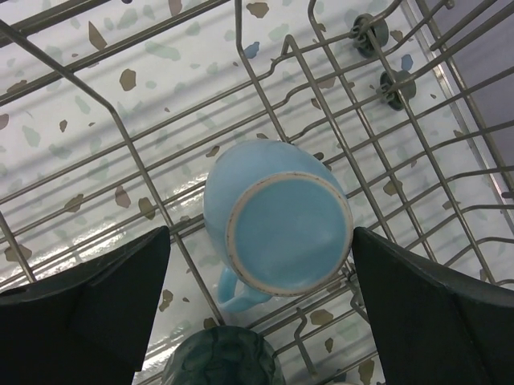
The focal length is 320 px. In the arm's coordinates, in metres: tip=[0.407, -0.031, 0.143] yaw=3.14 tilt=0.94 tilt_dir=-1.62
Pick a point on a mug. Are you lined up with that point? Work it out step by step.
Mug: at (220, 354)
Where the gripper would land if lowered straight down: (260, 235)
Gap right in the picture: about -0.022 m
Gap up in the picture: about -0.079 m
Picture right, in the arm's axes = (cos(yaw), sin(yaw)) = (cos(3.14), sin(3.14)) = (-1.000, 0.002)
Picture up, in the arm's axes = (-sin(yaw), cos(yaw)) = (-0.002, -1.000)
Move = gap right * picture right + gap up * picture up = -0.022 * (-1.000, 0.002) + (-0.079) * (-0.002, -1.000) = (0.022, 0.079) m
Goal = tip + move = (0.407, -0.031) + (0.022, 0.079) = (0.429, 0.048) m
Length of the move = sqrt(0.022^2 + 0.079^2) = 0.082 m
Lined up (within 0.02 m)? 0.082 >= 0.02, so no
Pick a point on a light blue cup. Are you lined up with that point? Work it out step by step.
Light blue cup: at (277, 216)
Where the gripper would land if lowered straight down: (260, 235)
Gap right in the picture: about 0.007 m
Gap up in the picture: about 0.008 m
Picture right, in the arm's axes = (cos(yaw), sin(yaw)) = (cos(3.14), sin(3.14)) = (-1.000, 0.002)
Picture up, in the arm's axes = (-sin(yaw), cos(yaw)) = (-0.002, -1.000)
Move = gap right * picture right + gap up * picture up = 0.007 * (-1.000, 0.002) + 0.008 * (-0.002, -1.000) = (-0.007, -0.008) m
Goal = tip + move = (0.407, -0.031) + (-0.007, -0.008) = (0.400, -0.039) m
Length of the move = sqrt((-0.007)^2 + (-0.008)^2) = 0.011 m
Lined up (within 0.02 m)? 0.011 < 0.02, so yes
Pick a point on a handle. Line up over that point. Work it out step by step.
Handle: at (249, 297)
Where the gripper would land if lowered straight down: (260, 235)
Gap right in the picture: about -0.004 m
Gap up in the picture: about -0.035 m
Picture right, in the arm's axes = (cos(yaw), sin(yaw)) = (cos(3.14), sin(3.14)) = (-1.000, 0.002)
Picture up, in the arm's axes = (-sin(yaw), cos(yaw)) = (-0.002, -1.000)
Move = gap right * picture right + gap up * picture up = -0.004 * (-1.000, 0.002) + (-0.035) * (-0.002, -1.000) = (0.004, 0.035) m
Goal = tip + move = (0.407, -0.031) + (0.004, 0.035) = (0.411, 0.004) m
Length of the move = sqrt(0.004^2 + 0.035^2) = 0.035 m
Lined up before moving (within 0.02 m)? 0.035 >= 0.02, so no
